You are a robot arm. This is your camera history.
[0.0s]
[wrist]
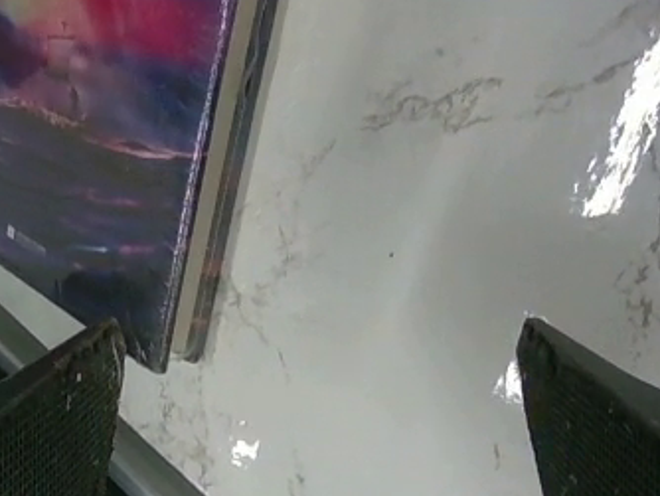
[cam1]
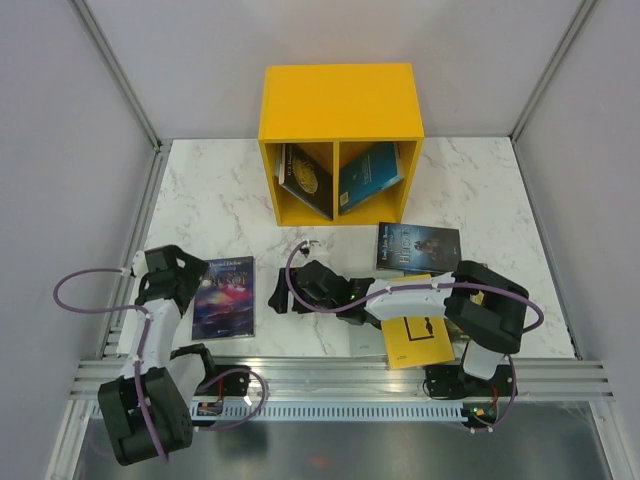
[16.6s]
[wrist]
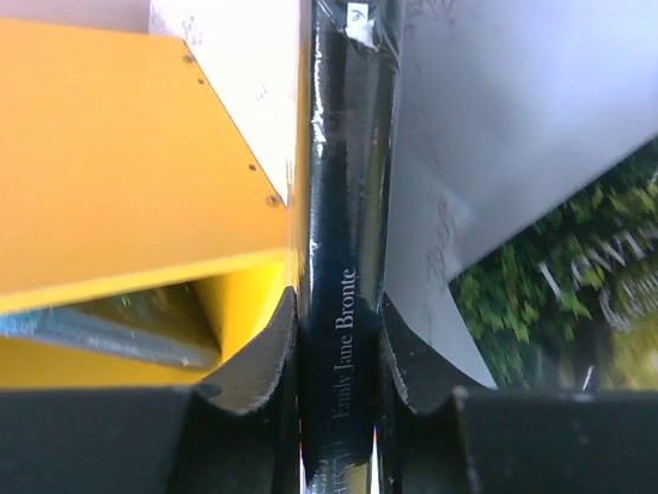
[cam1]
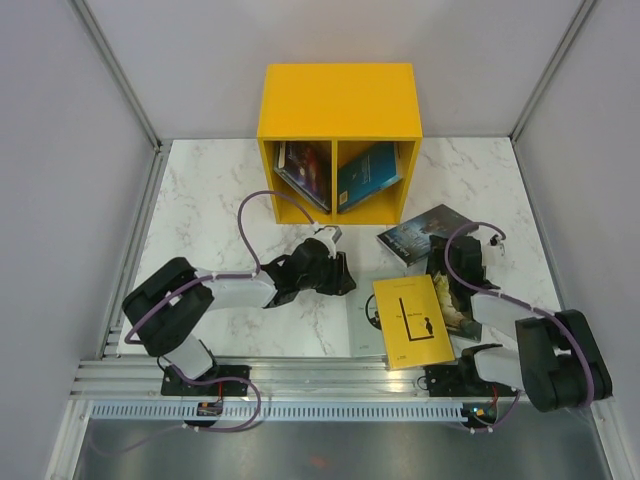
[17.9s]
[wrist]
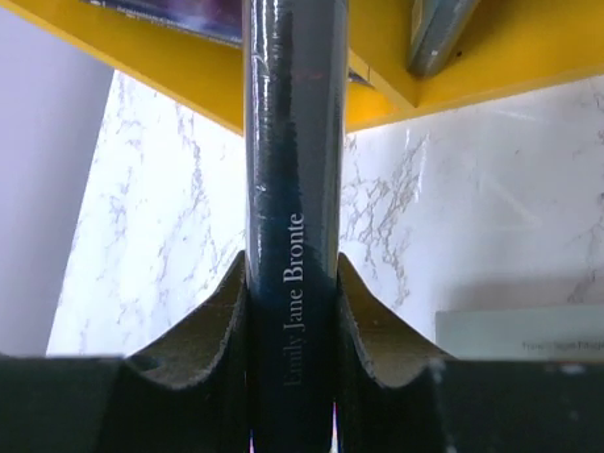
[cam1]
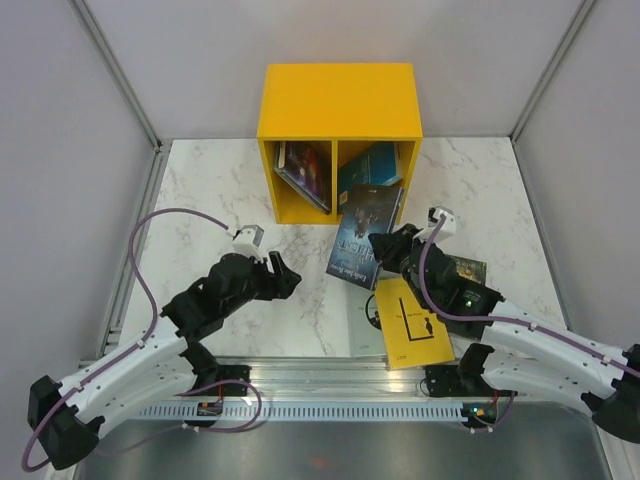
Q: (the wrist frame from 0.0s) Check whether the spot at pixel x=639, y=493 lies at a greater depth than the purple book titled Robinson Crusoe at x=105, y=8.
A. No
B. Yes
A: A.
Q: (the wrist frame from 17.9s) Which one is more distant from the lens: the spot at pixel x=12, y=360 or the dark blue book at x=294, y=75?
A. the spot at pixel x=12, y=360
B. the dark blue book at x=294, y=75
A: B.
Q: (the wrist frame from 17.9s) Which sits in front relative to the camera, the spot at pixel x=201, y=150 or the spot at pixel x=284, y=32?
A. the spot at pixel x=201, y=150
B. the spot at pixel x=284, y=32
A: B.
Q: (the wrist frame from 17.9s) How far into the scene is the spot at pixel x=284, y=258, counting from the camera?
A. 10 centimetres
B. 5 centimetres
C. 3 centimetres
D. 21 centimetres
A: A.
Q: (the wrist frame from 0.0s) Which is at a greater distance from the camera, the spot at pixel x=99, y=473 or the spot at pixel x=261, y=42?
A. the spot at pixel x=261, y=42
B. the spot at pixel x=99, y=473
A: A.
